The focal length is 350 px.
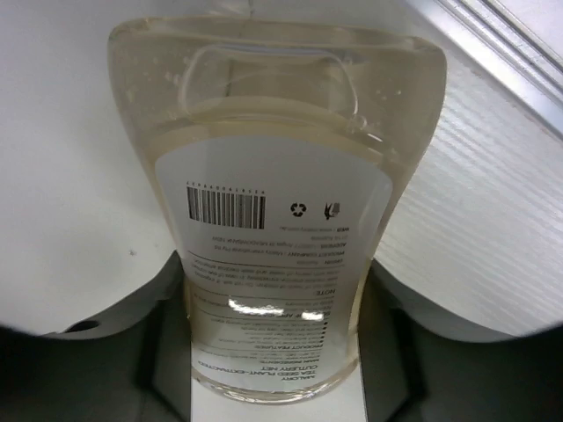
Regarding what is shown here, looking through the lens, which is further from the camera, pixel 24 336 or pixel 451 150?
pixel 451 150

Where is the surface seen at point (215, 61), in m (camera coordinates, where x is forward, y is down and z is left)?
(0.112, -0.050, 0.023)

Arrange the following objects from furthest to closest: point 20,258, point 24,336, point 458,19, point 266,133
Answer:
point 20,258
point 458,19
point 266,133
point 24,336

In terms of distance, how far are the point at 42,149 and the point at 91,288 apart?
0.091 metres

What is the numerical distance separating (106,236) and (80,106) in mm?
69

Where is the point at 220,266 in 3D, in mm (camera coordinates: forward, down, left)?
(103, 15, 19)

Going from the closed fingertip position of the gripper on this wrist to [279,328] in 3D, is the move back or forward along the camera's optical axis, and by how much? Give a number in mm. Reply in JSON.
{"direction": "back", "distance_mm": 38}

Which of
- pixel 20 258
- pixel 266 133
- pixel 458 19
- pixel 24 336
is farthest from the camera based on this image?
pixel 20 258

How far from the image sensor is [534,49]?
11.1 cm

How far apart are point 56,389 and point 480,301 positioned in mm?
188

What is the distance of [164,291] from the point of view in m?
0.096

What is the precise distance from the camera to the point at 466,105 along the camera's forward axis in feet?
0.398

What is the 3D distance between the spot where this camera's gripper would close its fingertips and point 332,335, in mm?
45

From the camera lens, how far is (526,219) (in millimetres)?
145

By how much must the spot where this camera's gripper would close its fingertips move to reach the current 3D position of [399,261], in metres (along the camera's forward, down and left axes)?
(0.016, 0.003, -0.057)

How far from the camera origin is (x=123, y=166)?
0.498 feet

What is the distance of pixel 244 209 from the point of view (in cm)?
9.4

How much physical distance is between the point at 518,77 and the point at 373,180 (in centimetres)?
7.0

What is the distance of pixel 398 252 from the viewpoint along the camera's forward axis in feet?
0.532

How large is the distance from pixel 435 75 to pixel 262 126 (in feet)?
0.224

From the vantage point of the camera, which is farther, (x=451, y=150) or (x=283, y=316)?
(x=451, y=150)

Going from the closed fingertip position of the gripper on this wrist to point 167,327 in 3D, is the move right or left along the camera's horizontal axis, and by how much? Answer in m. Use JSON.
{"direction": "left", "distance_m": 0.023}

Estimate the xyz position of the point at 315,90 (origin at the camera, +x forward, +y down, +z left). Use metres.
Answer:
(0.114, -0.041, -0.010)

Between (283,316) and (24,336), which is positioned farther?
(283,316)

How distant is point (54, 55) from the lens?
5.00 inches

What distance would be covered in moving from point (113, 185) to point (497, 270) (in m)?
0.184

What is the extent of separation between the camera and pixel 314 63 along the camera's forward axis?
0.367 ft
